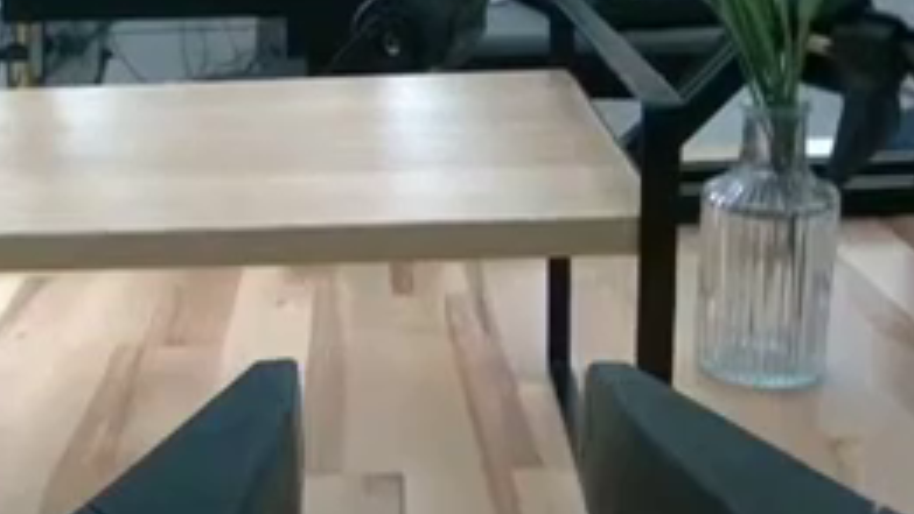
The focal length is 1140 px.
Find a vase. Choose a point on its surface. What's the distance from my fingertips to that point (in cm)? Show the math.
Where the fingertips would meet: at (447, 412), depth ≈ 11.0 cm
Vase: at (765, 204), depth ≈ 52.1 cm
Forward = object depth − fingertip depth = 52.1 − 11.0 = 41.1 cm
Right of the fingertips ≈ 18.4 cm
Down from the fingertips ≈ -2.4 cm
Total distance = √(forward² + right² + down²) = √(41.1² + 18.4² + (-2.4)²) = 45.1 cm
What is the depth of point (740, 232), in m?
0.528
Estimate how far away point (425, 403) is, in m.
0.528
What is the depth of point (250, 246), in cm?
32.1
